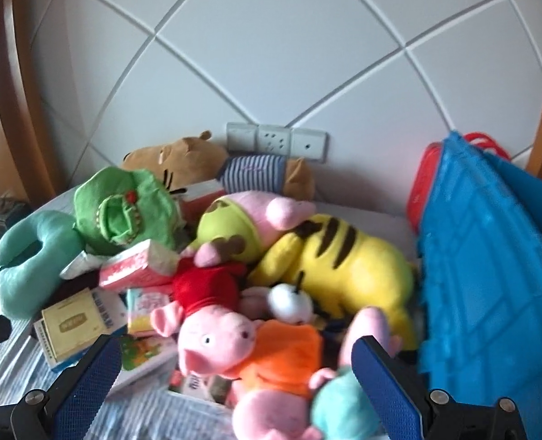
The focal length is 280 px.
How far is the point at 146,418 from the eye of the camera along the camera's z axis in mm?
281

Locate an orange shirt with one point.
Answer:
(286, 358)

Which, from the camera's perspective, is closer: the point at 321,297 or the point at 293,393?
the point at 293,393

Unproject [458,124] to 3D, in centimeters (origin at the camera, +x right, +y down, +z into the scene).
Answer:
(48.7, -25.8, 57.5)

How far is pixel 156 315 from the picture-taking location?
35.1 centimetres

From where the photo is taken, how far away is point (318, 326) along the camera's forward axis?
0.373m

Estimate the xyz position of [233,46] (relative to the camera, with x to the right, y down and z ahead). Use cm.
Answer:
(-7.4, -41.4, 56.5)

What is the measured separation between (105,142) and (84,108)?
13.6 centimetres

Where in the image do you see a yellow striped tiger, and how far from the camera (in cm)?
[342, 263], 40.5 cm

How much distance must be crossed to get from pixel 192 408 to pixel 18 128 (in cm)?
96.3

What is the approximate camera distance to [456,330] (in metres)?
0.242

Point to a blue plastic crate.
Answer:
[506,317]

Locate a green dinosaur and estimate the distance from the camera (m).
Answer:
[125, 213], 0.433 m

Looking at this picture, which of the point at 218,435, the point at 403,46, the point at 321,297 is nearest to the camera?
the point at 218,435

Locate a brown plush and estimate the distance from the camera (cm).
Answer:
(184, 154), 59.5 cm

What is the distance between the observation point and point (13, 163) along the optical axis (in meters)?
0.634

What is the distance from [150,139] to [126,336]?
56.5cm

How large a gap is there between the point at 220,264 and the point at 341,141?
0.455 meters

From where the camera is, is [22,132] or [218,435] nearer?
[218,435]

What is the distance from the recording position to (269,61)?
1.906 ft

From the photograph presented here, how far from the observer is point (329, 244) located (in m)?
0.413

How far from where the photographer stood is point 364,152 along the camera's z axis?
0.674m
